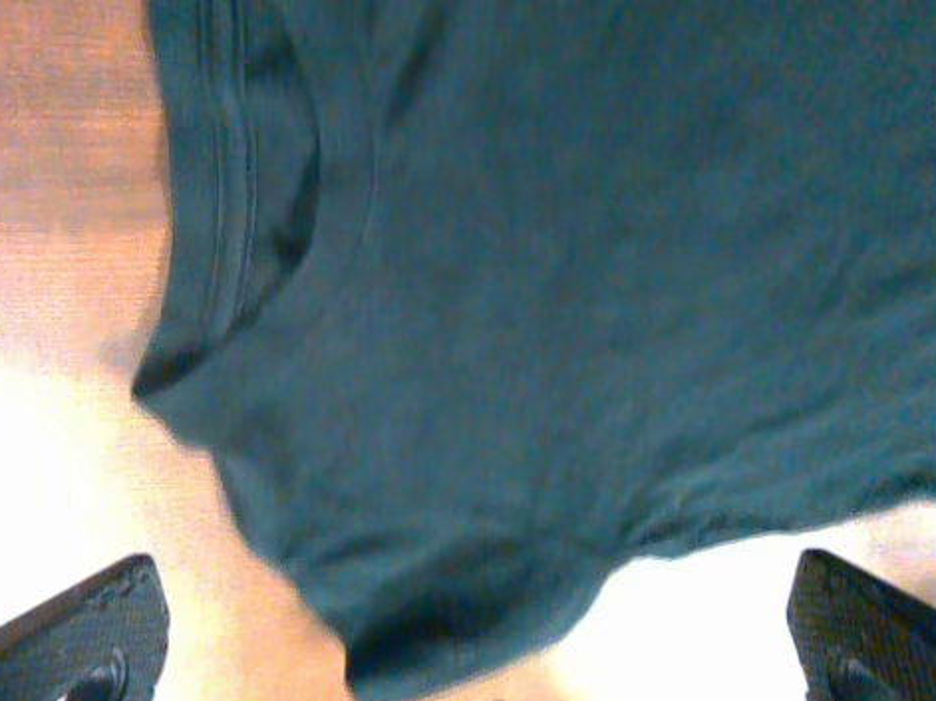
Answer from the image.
how far is the T-shirt near column 642, row 280 in front of gripper along the direction its pointing
Give it in cm. Return JSON.
Answer: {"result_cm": 16.9}
Quick one: lateral offset from the jaws to the T-shirt near column 642, row 280 in cm? Return JSON. Positive means right.
Answer: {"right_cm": 6.3}
